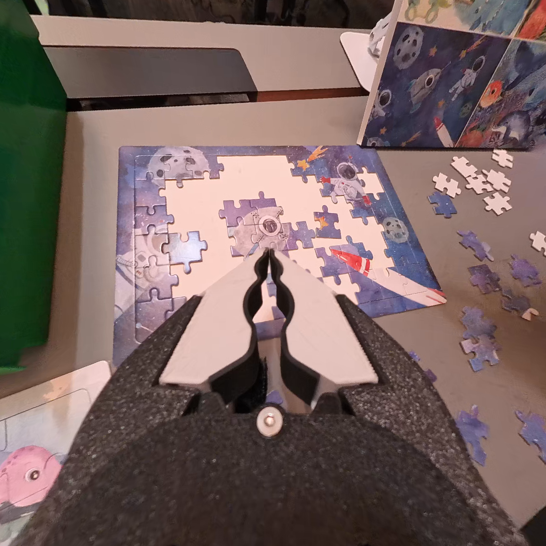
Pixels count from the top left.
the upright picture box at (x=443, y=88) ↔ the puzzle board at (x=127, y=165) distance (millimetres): 365
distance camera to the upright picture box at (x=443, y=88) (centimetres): 26.9
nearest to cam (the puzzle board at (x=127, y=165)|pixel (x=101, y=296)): pixel (x=101, y=296)
